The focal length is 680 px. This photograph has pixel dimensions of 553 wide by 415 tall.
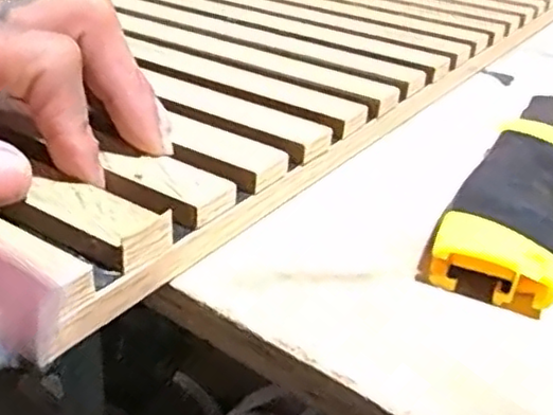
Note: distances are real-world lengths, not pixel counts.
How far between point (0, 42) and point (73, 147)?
0.04m

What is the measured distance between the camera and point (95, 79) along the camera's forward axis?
0.749 ft

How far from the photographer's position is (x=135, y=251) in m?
0.19

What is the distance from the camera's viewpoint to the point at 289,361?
19.0 centimetres

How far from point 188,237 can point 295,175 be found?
59 millimetres

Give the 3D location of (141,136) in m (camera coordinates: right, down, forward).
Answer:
(-0.046, -0.025, 0.235)

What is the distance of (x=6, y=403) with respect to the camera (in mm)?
953

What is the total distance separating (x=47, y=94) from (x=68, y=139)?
15 mm

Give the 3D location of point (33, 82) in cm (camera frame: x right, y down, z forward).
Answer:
(-7.3, -3.8, 20.5)

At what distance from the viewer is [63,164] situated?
0.22 m

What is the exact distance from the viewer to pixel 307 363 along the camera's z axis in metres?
0.19

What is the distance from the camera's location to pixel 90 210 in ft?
0.68

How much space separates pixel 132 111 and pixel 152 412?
2.744ft

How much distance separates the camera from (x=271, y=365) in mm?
195

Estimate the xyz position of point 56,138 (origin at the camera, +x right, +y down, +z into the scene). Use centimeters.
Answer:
(-6.9, -2.2, 21.2)

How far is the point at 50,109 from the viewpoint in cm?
20.7

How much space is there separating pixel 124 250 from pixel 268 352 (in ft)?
0.16
